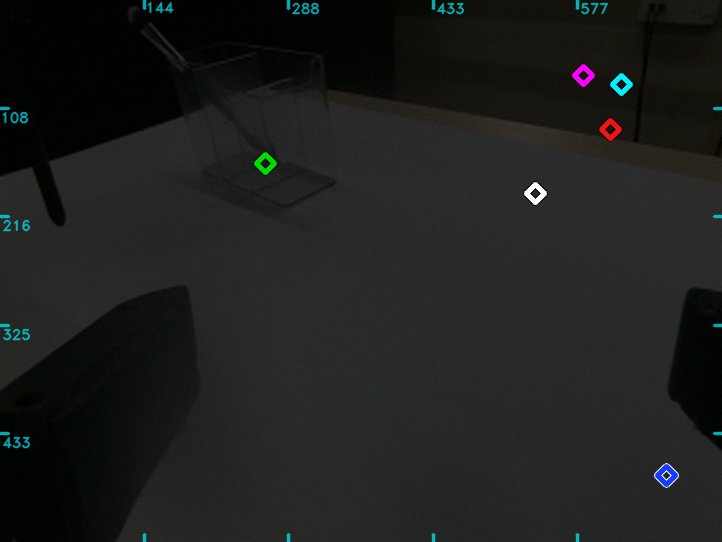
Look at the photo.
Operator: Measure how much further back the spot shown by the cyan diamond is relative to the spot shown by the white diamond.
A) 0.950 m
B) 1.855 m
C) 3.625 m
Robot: A) 0.950 m
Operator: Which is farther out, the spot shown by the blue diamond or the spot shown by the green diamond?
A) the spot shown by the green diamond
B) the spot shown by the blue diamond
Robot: A) the spot shown by the green diamond
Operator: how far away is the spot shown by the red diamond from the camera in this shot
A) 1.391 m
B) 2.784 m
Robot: A) 1.391 m
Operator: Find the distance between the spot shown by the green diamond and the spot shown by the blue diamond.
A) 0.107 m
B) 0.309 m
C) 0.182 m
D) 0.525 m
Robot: B) 0.309 m
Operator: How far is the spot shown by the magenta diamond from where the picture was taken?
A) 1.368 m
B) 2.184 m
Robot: A) 1.368 m
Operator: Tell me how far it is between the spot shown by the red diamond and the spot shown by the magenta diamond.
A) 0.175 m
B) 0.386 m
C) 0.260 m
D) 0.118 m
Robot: A) 0.175 m
